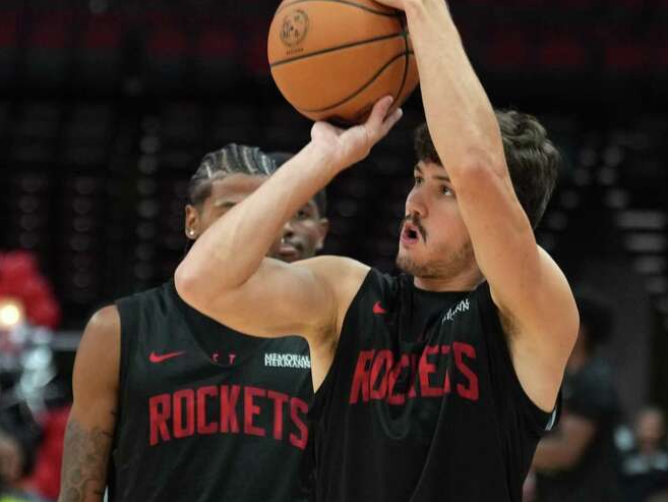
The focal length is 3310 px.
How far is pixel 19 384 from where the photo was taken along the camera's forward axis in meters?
28.7

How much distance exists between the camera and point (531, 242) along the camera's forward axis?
5.79 meters

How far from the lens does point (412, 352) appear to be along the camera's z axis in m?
5.98

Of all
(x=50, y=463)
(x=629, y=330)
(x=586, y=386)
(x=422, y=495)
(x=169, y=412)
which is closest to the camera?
(x=422, y=495)

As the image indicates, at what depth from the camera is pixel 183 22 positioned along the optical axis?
121 ft

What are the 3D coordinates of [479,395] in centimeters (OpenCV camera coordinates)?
(26, 26, 588)

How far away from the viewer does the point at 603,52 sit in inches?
1416

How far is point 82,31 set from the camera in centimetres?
3687

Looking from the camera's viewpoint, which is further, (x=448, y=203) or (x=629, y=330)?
(x=629, y=330)

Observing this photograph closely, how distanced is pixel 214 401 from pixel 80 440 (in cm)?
31

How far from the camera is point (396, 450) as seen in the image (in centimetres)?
583

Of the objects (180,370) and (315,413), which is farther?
(180,370)

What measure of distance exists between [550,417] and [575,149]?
94.3ft

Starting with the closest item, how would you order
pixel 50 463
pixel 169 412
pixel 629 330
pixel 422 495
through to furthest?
pixel 422 495 < pixel 169 412 < pixel 50 463 < pixel 629 330

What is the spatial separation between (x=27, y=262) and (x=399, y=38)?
2517cm

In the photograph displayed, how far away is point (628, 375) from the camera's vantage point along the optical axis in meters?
31.8

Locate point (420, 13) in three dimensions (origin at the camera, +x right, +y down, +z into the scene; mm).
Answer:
(151, -415, 5783)

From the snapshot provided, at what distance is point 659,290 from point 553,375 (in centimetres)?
2795

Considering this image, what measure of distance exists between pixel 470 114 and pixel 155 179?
29.1 m

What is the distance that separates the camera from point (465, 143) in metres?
5.67

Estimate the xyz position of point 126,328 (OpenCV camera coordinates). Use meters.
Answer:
(-0.47, 0.18, 7.56)

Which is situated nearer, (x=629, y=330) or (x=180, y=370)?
(x=180, y=370)

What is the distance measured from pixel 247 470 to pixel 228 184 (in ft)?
2.78
